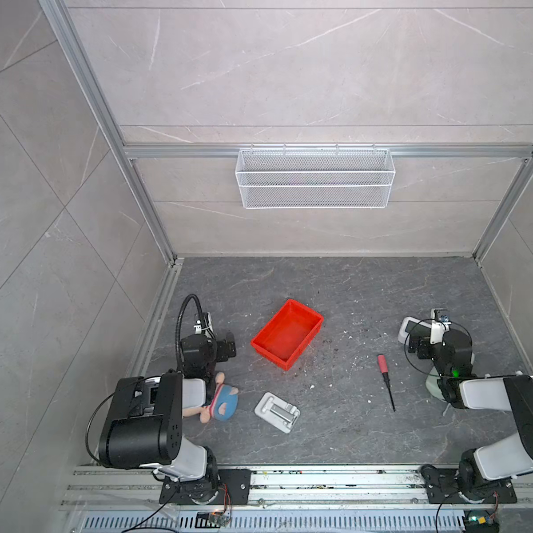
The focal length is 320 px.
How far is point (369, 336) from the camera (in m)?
1.017
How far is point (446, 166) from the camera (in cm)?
100.3
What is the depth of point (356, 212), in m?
1.126
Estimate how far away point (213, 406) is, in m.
0.810
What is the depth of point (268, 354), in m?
0.912
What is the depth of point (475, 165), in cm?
100.0
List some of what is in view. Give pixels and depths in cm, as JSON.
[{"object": "white wire mesh basket", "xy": [264, 177], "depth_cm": 92.1}]
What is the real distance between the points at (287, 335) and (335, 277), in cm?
29.2
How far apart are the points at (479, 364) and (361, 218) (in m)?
0.602
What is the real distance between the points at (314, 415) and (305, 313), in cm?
30.4
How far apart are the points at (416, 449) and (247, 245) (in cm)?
88.0
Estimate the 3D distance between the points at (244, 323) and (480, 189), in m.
0.889
